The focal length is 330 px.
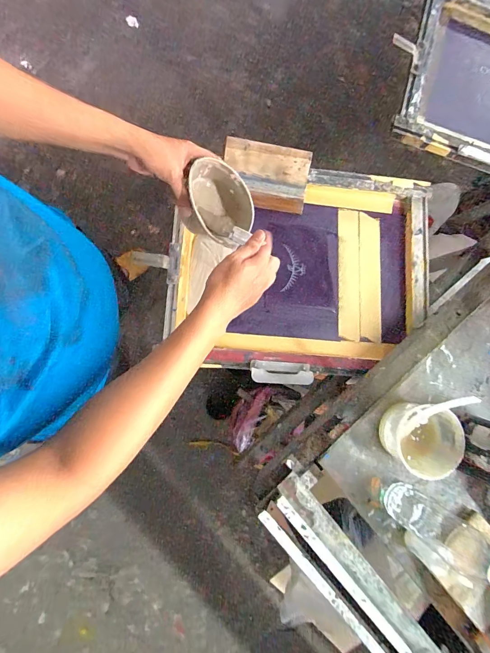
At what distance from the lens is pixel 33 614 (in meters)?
1.18

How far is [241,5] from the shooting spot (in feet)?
4.36

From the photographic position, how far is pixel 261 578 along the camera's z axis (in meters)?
1.29

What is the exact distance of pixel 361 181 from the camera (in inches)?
28.62

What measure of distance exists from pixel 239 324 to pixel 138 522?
3.321 feet

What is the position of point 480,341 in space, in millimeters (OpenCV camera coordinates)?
(442, 28, 624)

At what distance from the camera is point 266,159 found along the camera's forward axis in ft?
2.21

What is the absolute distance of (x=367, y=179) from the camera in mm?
727

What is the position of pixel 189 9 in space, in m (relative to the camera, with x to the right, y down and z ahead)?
(-0.236, -1.356, 1.424)

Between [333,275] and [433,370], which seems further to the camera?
[333,275]

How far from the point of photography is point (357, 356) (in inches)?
26.91

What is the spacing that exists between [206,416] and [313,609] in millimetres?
657

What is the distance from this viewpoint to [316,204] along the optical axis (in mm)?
734

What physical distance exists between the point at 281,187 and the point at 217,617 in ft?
4.85

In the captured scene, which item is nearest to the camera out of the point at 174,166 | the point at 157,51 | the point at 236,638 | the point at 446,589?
the point at 174,166

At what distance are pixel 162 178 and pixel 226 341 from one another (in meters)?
0.32

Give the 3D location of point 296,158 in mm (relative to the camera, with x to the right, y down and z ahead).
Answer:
(103, -339, 672)

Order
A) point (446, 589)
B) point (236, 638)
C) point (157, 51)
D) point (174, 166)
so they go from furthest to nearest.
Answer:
point (157, 51), point (236, 638), point (446, 589), point (174, 166)

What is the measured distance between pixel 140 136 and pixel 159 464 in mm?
1154

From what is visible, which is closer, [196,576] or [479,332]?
[479,332]

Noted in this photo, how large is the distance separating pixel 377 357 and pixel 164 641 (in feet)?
4.43

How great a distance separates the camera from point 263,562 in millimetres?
1275
